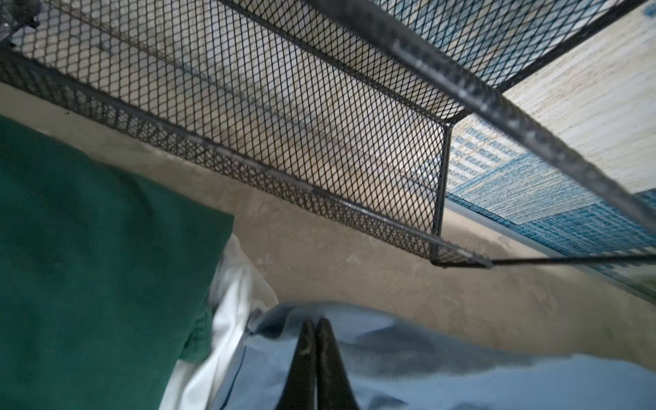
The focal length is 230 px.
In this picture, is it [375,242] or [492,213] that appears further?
[492,213]

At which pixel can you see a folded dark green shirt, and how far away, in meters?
(89,265), 0.129 meters

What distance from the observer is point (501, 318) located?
266 millimetres

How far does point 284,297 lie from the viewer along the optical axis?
7.79 inches

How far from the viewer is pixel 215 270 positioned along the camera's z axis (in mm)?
147

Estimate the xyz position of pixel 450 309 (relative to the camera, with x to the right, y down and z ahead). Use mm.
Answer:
(147, 113, 248)

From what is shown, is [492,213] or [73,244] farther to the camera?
[492,213]

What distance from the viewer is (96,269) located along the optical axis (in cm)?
12.9

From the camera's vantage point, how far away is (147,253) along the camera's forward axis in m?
0.14

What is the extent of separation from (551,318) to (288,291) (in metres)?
0.34

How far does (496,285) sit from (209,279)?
0.32 meters

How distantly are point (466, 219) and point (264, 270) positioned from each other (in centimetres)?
26.3

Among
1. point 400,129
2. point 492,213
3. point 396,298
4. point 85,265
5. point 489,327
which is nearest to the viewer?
point 85,265

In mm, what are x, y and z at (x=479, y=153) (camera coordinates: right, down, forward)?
(180, -46, 250)

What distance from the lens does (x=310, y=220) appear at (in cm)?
22.7

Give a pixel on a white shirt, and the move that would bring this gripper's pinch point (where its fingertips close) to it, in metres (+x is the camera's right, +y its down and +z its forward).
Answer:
(234, 312), offset (-0.052, 0.019, 0.056)

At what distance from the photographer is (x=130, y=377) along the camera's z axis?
0.386 ft

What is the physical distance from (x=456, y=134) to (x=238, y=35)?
22.4 cm

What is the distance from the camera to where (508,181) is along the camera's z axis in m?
0.27
